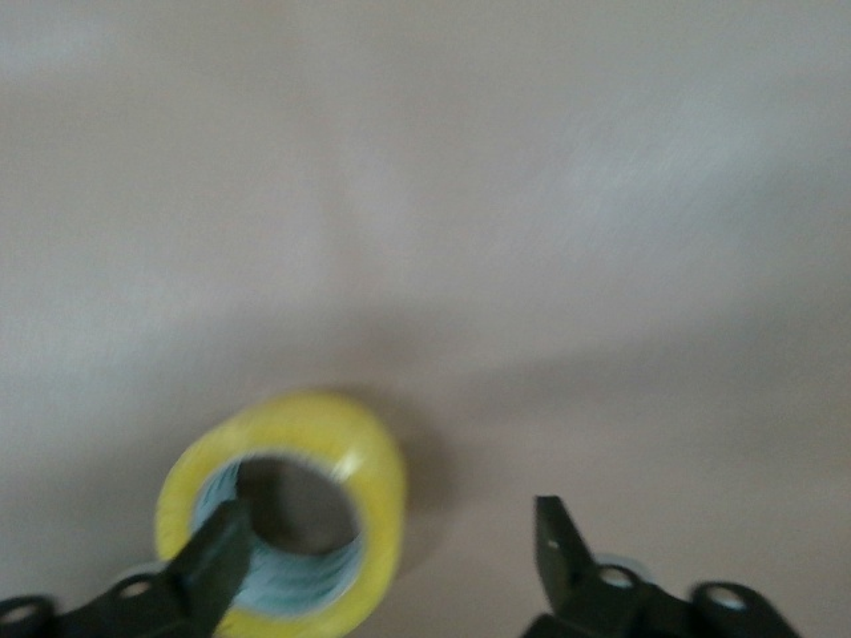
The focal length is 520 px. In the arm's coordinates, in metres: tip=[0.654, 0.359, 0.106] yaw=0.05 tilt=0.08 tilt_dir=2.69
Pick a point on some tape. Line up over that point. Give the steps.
Tape: at (353, 459)
Going straight down, the gripper lands at: (418, 423)
Offset right in the image ~ -0.024 m
Offset up in the image ~ -0.002 m
Image right, in the arm's axes = (cos(yaw), sin(yaw)) = (cos(0.05), sin(0.05)) = (0.999, 0.050)
Image up, in the arm's axes = (-sin(yaw), cos(yaw)) = (-0.050, 0.999)
Move = offset right * image right + offset up * image up = -0.024 * (0.999, 0.050) + (-0.002) * (-0.050, 0.999) = (-0.024, -0.003) m
New position = tip + move = (0.654, 0.359) + (-0.024, -0.003) = (0.630, 0.356) m
Length of the move = sqrt((-0.024)**2 + (-0.003)**2) = 0.024 m
Lined up before the move (within 0.02 m)? 0.024 >= 0.02, so no
